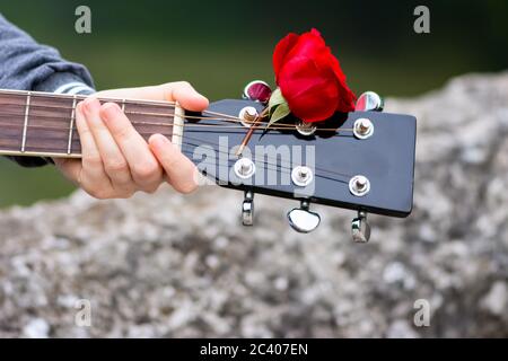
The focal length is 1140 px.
Can you estimate how wide the guitar headstock near (309, 158) actually is? [millimeters] Just the number. Answer: 81
In the real world, how long is the guitar headstock near (309, 158)? [millimeters] Just the number. Answer: 177
What's the distance from my viewpoint to the guitar headstock near (309, 158)? [millimeters] Just the number. Answer: 866
what is distance of the guitar tuning peg near (360, 228) to the camera
[millimeters] Just the number. Answer: 841
